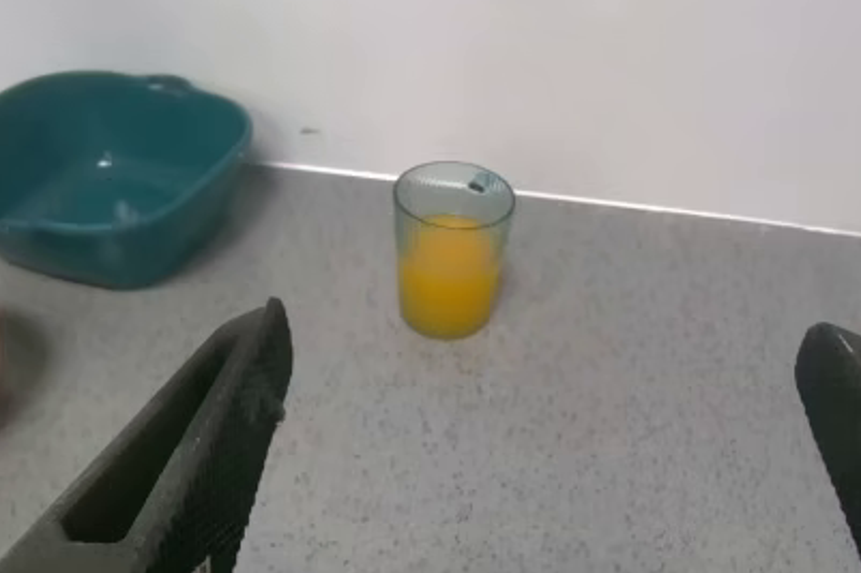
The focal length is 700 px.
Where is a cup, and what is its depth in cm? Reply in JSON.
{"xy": [454, 200], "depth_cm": 52.7}
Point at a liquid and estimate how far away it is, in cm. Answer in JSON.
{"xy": [449, 256], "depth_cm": 47.4}
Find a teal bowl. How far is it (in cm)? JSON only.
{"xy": [82, 170], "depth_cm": 61.8}
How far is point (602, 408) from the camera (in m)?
0.50
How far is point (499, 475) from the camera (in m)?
0.45
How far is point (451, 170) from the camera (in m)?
0.52
